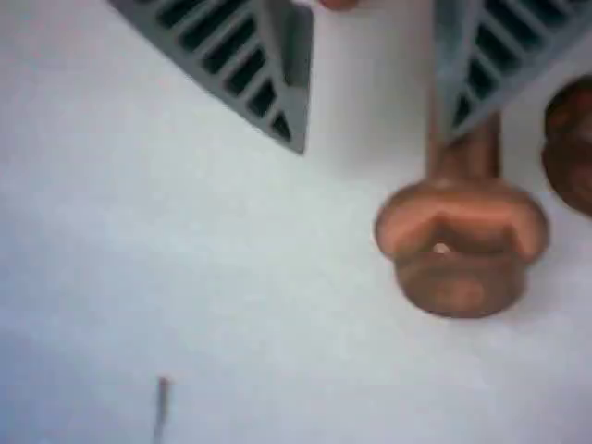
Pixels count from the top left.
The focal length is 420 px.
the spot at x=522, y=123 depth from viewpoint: 12.8 cm
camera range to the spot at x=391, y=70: 11.9 cm
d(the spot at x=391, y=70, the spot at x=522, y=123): 4.5 cm
